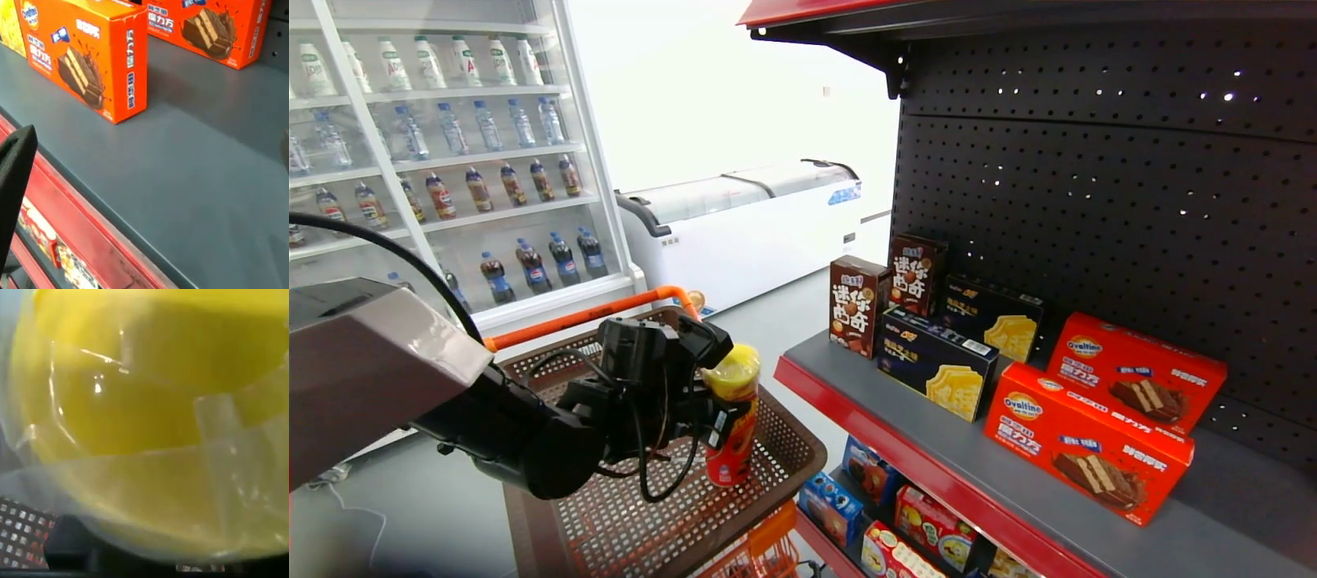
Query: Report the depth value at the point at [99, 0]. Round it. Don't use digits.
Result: Thirty-one centimetres
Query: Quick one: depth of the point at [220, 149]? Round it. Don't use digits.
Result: Thirty centimetres
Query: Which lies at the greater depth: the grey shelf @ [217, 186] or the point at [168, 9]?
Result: The point at [168, 9]
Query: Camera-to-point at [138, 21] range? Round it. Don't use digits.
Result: Twenty-nine centimetres
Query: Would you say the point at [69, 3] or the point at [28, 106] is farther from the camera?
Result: The point at [28, 106]
